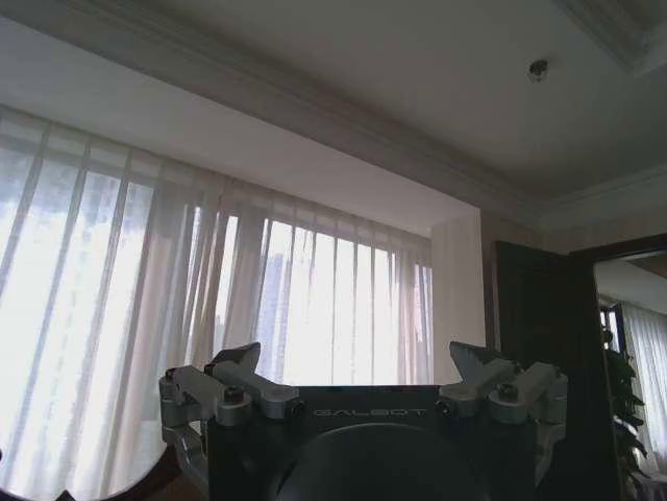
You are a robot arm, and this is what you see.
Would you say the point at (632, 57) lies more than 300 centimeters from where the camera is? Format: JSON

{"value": false}

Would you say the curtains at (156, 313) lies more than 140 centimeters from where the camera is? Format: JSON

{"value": true}

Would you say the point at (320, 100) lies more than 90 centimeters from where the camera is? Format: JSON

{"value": true}

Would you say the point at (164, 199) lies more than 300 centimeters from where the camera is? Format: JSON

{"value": false}

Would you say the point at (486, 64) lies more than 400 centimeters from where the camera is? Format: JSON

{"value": false}

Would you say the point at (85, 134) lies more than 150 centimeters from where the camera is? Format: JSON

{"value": true}

